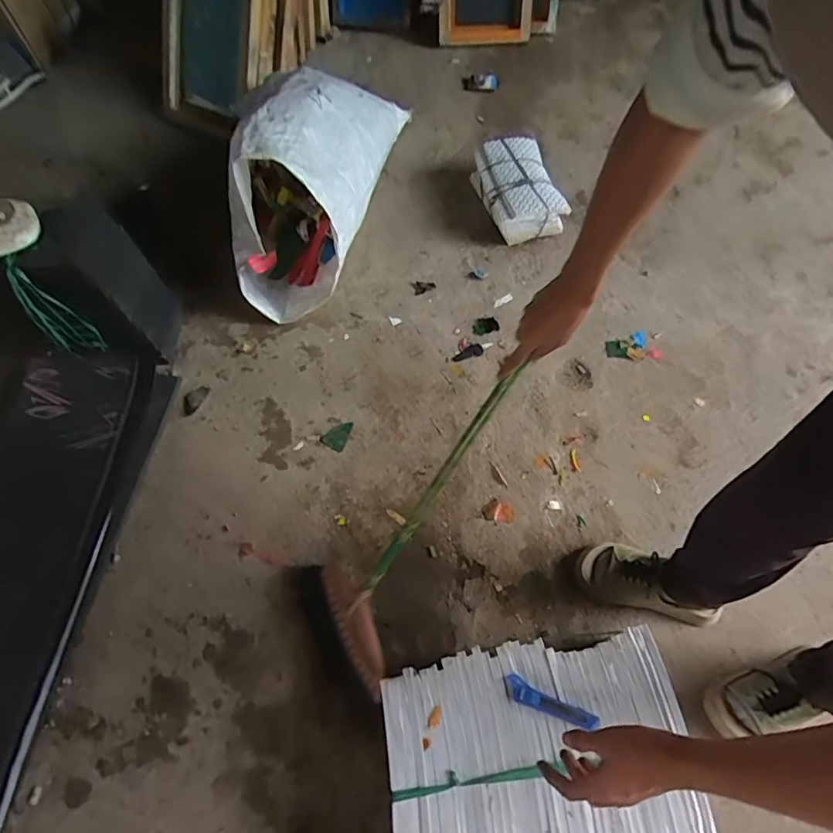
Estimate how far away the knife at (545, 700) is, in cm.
72.7
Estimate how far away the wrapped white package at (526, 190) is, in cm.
136.1
